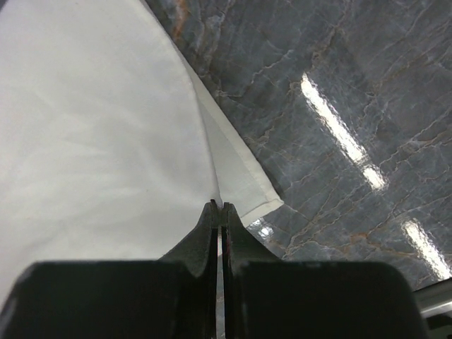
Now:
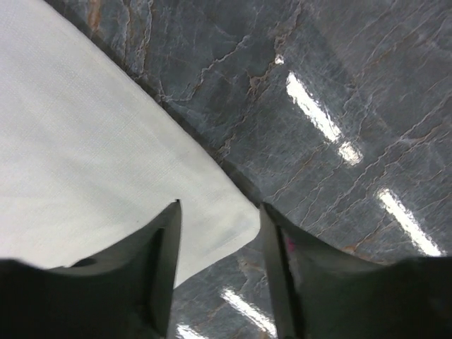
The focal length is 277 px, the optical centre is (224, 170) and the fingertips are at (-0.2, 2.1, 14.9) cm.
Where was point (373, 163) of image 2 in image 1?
[387, 159]
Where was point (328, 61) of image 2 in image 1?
[353, 73]
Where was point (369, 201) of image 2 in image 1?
[382, 193]
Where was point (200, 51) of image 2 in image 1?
[253, 59]
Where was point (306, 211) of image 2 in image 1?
[326, 197]
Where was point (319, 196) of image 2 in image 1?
[339, 185]
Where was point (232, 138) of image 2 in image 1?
[271, 129]
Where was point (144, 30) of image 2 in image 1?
[213, 41]
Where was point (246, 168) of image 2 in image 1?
[279, 155]
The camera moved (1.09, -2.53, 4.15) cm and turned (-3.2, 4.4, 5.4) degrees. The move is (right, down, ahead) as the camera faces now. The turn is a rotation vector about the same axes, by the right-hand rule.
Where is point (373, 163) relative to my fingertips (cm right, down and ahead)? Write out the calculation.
Match in image 1: (387, 159)
Lens distortion: small
Without the rotation = (387, 159) rotated by (3.2, -4.4, -5.4) degrees = (358, 130)
Shift in y = 130 - 163 = -33 px
Pixels from centre = 130 - 170 = -40 px
Depth = (focal length * move down - pixels from centre * move ahead) / shift = (277 * (-2.53) - (-40) * 4.15) / (-33) = (-700.81 - (-166)) / (-33) = -534.81 / (-33) = 16.2 cm
Right of the camera = (x - centre x) * depth / focal length = (373 - 224) * 16.2 / 277 = 8.7 cm
Down from the camera = (y - centre y) * depth / focal length = (163 - 170) * 16.2 / 277 = -0.4 cm
From the fingertips = (right, down, depth) - fingertips = (8.7, -0.4, 16.2) - (-0.2, 2.1, 14.9) = (8.9, -2.5, 1.3) cm
Between the fingers? no
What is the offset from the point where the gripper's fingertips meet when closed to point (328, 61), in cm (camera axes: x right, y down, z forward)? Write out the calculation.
Match in image 1: (353, 73)
Lens distortion: small
Without the rotation = (353, 73) rotated by (3.2, -4.4, -5.4) degrees = (320, 48)
Shift in y = 48 - 61 = -13 px
Pixels from centre = 48 - 170 = -122 px
Depth = (focal length * move down - pixels from centre * move ahead) / shift = (277 * (-2.53) - (-122) * 4.15) / (-13) = (-700.81 - (-506.3)) / (-13) = -194.51 / (-13) = 15.0 cm
Right of the camera = (x - centre x) * depth / focal length = (328 - 224) * 15.0 / 277 = 5.6 cm
Down from the camera = (y - centre y) * depth / focal length = (61 - 170) * 15.0 / 277 = -5.9 cm
From the fingertips = (right, down, depth) - fingertips = (5.6, -5.9, 15.0) - (-0.2, 2.1, 14.9) = (5.8, -8.0, 0.1) cm
Between the fingers? no
